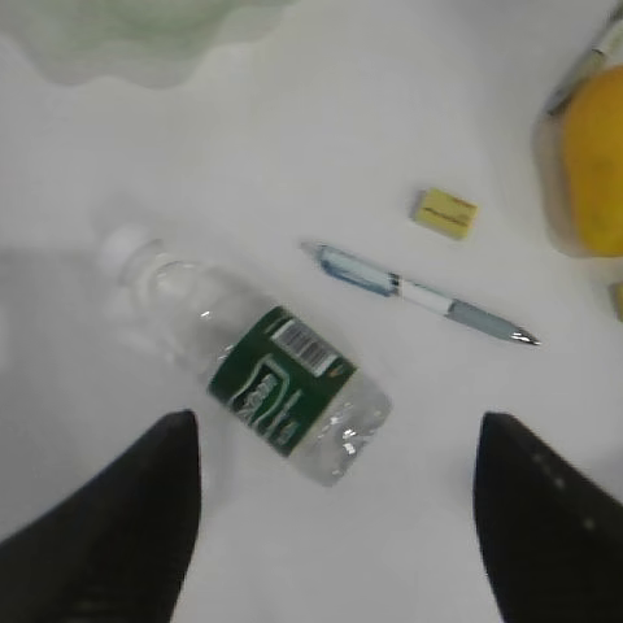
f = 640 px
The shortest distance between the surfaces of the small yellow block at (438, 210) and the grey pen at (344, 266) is 3.3 centimeters.
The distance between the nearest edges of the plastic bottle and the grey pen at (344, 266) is 3.4 centimeters.
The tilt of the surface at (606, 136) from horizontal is 36°.
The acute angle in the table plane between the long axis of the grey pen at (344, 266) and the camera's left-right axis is 23°.
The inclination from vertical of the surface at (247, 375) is 68°.
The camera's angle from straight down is 12°.
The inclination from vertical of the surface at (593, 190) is 33°.
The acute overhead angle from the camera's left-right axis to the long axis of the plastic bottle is 41°.
